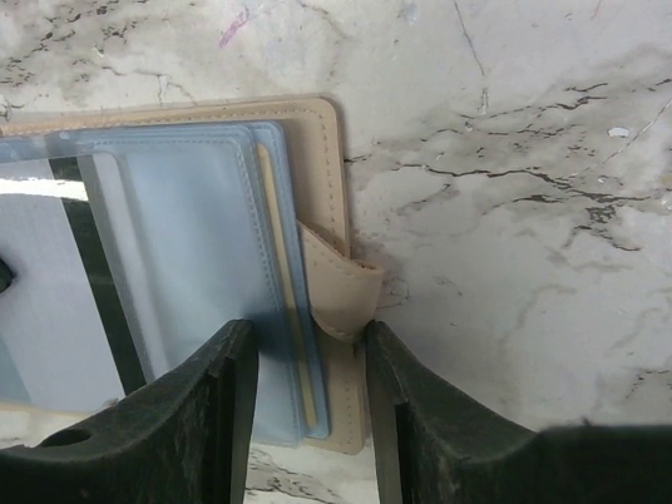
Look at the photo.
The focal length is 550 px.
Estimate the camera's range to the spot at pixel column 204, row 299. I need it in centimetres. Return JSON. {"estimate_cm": 15.2}
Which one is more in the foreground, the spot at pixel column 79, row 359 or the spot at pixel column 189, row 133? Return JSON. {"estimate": "spot at pixel column 189, row 133"}
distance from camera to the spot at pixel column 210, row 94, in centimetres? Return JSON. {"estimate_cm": 14.0}
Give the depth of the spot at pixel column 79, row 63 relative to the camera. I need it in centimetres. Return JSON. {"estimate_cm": 14.8}
